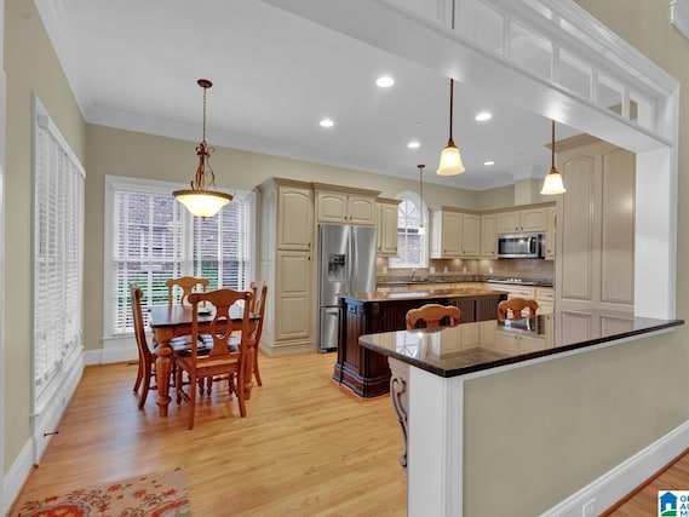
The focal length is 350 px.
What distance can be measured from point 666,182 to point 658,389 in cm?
131

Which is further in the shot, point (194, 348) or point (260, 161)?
point (260, 161)

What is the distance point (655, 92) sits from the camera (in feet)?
7.56

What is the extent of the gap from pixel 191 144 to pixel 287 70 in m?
2.10

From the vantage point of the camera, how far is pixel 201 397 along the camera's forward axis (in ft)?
10.7

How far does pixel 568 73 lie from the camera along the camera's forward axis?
127 inches

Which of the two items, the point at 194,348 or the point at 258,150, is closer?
the point at 194,348

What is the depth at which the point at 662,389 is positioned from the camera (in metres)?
2.27

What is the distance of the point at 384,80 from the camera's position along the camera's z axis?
3.46m

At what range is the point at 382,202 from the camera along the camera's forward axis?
19.9 feet

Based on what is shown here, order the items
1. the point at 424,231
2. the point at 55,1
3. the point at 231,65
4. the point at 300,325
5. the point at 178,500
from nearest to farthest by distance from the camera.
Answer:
the point at 178,500
the point at 55,1
the point at 231,65
the point at 300,325
the point at 424,231

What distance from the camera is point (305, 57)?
3.06 meters

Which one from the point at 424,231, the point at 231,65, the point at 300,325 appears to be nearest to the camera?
the point at 231,65

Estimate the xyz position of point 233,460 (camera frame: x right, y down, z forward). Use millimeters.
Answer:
(-713, 1292, 2257)

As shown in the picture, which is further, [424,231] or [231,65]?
[424,231]

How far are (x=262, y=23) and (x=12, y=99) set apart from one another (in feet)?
5.42

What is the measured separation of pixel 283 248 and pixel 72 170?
243 centimetres

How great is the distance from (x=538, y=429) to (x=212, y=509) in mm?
1646

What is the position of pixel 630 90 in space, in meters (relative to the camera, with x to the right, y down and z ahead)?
(1.77, -1.04, 2.22)

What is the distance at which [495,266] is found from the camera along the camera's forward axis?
25.3ft

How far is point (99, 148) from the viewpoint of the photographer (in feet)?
13.7

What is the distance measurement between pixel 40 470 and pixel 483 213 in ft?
24.6

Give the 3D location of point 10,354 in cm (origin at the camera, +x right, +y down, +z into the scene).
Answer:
(-179, 51, 187)
